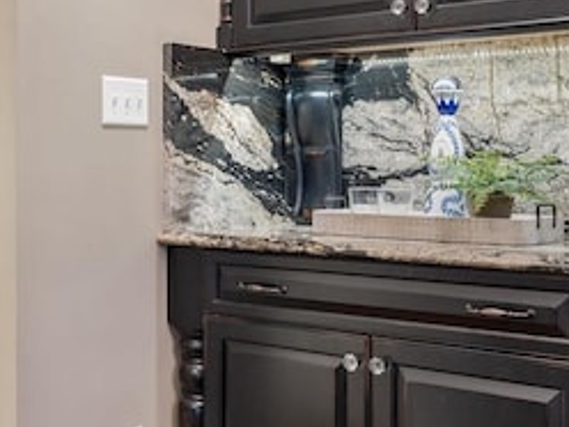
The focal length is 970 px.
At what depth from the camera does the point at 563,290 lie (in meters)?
1.93

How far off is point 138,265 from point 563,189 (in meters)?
1.03

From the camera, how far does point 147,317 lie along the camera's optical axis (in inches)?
96.4

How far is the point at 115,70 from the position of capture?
231 cm

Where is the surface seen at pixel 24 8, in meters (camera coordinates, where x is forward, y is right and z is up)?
(2.06, -0.57, 0.45)

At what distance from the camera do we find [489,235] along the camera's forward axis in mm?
2155

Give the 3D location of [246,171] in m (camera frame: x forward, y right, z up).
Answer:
(2.73, -0.11, 0.12)

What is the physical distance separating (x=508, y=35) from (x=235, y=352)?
961mm

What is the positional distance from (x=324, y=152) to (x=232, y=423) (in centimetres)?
83

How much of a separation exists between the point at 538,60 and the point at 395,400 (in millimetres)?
928

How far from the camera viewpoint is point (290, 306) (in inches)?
89.8

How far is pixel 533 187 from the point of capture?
8.00ft

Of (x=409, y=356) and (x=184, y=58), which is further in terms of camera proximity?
(x=184, y=58)

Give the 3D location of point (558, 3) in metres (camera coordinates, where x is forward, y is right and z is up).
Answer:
(2.16, 0.57, 0.45)

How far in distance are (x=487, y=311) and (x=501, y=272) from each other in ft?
0.27

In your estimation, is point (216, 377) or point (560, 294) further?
point (216, 377)

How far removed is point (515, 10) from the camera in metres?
2.21

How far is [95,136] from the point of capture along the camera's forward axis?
7.42 feet

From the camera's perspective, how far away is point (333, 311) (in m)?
2.21

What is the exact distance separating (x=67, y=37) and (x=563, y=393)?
1.26m
